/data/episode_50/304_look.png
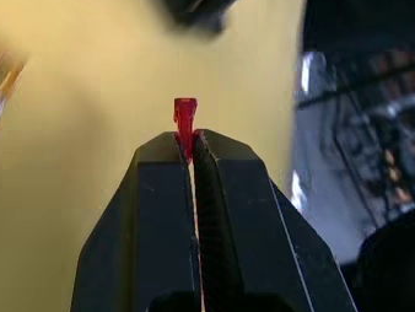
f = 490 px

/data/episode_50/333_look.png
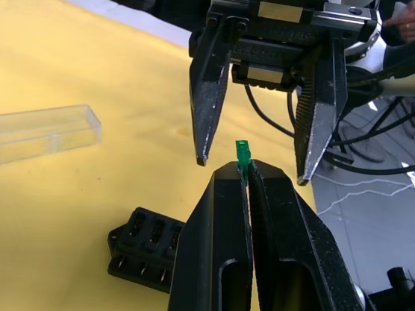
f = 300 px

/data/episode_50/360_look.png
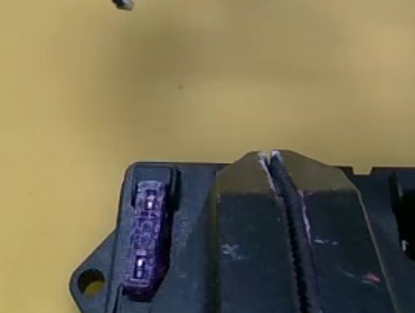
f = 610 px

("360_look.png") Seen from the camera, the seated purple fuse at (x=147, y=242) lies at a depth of 10.8 cm.
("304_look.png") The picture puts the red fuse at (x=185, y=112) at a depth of 10.8 cm.
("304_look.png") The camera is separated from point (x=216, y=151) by 8.3 cm.
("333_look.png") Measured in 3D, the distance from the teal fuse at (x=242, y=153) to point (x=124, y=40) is 40.8 cm.
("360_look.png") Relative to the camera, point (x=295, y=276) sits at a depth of 6.6 cm.
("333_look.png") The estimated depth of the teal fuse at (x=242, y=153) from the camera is 9.7 cm.
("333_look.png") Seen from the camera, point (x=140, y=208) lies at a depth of 20.9 cm.
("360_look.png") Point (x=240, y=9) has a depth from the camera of 16.1 cm.
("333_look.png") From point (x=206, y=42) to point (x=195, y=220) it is 9.0 cm.
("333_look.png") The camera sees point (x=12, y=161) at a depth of 23.4 cm.
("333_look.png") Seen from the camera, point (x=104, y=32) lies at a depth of 43.6 cm.
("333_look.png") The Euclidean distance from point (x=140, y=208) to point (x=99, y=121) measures 11.1 cm.
